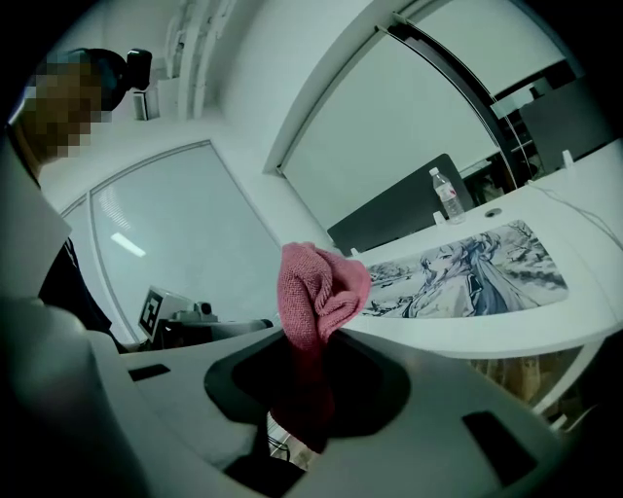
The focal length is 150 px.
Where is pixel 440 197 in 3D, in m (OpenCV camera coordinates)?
(0.486, -0.198, 0.431)

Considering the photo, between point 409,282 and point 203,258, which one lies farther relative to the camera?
point 203,258

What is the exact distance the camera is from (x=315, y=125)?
0.831 metres

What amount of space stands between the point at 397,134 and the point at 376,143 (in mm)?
129

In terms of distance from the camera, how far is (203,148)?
103.3 cm

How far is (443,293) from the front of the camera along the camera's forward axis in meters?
0.258

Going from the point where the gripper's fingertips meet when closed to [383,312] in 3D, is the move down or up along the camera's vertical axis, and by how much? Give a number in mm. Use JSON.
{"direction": "down", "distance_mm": 112}

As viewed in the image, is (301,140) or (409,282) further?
(301,140)

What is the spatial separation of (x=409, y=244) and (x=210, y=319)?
71.6cm

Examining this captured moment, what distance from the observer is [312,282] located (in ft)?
0.301

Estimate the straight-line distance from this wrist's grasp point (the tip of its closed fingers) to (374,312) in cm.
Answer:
34.4

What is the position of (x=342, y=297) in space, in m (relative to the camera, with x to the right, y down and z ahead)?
(0.021, 0.031, 0.095)

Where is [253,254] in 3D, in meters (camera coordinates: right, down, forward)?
(-0.416, 0.028, 1.014)

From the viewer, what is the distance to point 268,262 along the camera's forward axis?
104.6 centimetres

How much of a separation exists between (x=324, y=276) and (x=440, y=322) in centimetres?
29.2

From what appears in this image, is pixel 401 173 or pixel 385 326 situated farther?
pixel 401 173

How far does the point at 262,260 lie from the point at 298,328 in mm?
1008

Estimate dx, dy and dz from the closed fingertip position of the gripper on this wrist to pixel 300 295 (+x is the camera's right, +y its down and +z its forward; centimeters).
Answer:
(0.0, -2.5, -1.8)

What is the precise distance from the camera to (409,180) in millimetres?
528

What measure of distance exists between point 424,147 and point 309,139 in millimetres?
760

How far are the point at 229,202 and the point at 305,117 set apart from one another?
0.857 meters

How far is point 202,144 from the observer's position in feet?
3.397

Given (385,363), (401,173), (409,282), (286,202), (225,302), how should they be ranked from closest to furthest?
1. (385,363)
2. (409,282)
3. (401,173)
4. (225,302)
5. (286,202)

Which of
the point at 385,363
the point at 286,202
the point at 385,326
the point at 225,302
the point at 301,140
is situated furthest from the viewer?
the point at 286,202

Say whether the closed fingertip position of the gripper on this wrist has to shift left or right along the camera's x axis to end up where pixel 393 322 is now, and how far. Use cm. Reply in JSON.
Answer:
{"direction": "right", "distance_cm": 19.9}

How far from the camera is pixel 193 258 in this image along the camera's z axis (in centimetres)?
81.3

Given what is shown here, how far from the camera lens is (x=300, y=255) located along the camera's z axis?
0.097 metres
